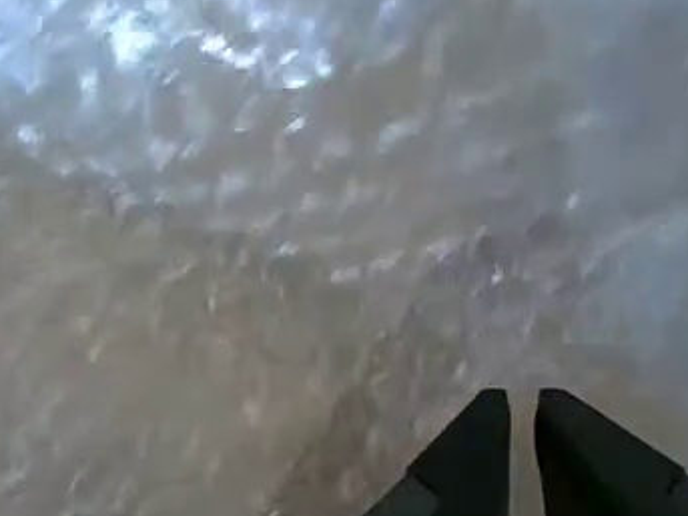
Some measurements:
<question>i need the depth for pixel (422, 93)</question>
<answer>approx. 4.7 in</answer>
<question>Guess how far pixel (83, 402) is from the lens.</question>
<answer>approx. 4.5 in</answer>
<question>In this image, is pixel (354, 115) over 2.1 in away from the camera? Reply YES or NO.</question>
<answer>YES</answer>
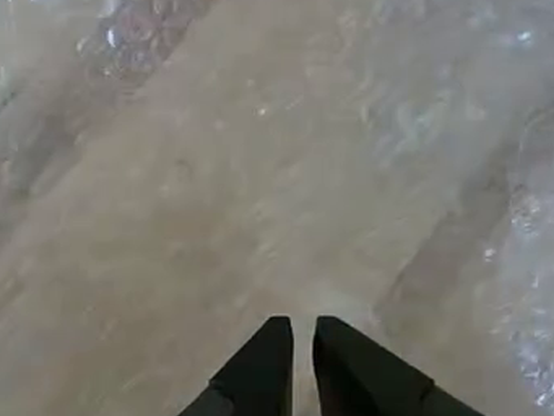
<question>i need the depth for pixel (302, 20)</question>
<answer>approx. 6.5 in</answer>
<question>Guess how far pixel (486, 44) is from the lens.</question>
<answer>approx. 6.7 in</answer>
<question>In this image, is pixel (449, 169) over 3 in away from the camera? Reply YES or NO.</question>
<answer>YES</answer>
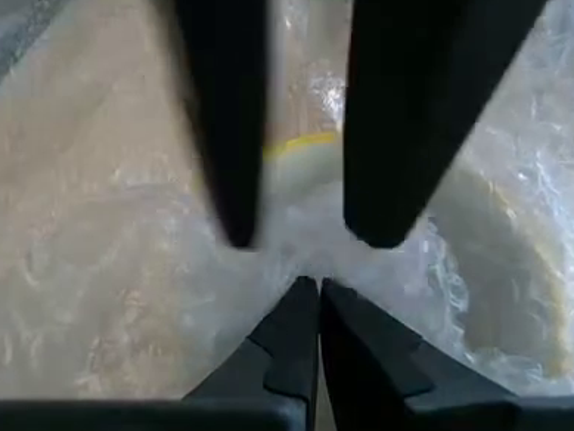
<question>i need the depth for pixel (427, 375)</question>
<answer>approx. 2.5 in</answer>
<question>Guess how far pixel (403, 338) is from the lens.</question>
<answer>approx. 2.9 in</answer>
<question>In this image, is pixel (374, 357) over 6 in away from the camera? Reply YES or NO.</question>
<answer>NO</answer>
